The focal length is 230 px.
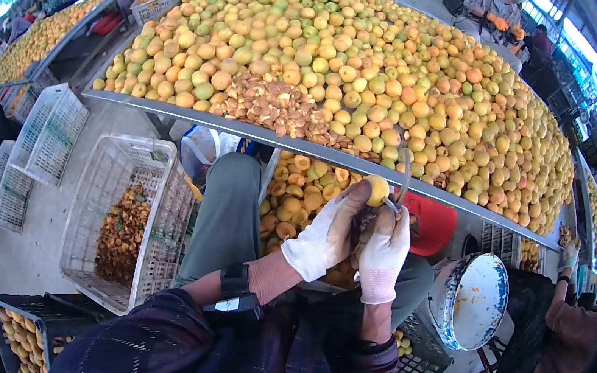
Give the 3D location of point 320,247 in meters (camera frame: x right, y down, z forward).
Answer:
(0.027, 0.073, 0.273)

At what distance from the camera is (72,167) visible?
0.819 meters

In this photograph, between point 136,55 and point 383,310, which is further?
point 136,55

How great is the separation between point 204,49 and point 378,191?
52.2 cm

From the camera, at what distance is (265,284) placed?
10.76 inches

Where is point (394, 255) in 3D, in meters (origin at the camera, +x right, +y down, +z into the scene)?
(0.115, 0.082, 0.252)

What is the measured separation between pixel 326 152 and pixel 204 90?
0.992 feet

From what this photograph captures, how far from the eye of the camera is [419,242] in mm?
842

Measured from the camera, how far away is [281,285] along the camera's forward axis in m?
0.281

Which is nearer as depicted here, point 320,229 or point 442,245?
point 320,229

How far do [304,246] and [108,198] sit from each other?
2.765 ft

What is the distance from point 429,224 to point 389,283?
767 millimetres

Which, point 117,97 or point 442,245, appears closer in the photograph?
point 117,97

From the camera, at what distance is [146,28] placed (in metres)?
0.483

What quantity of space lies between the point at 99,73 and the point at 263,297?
802 millimetres

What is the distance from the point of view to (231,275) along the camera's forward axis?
0.884ft

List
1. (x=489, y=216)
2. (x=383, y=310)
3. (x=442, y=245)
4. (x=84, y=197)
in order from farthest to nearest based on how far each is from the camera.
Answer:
(x=442, y=245)
(x=84, y=197)
(x=489, y=216)
(x=383, y=310)

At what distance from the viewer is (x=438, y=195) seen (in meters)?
0.444

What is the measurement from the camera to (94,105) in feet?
3.041

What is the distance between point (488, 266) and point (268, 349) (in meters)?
0.779

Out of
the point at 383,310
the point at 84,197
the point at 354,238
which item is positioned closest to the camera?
the point at 383,310

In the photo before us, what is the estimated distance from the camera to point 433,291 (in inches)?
22.45

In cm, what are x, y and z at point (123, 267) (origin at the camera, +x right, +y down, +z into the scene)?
(-65.0, 31.4, 65.1)
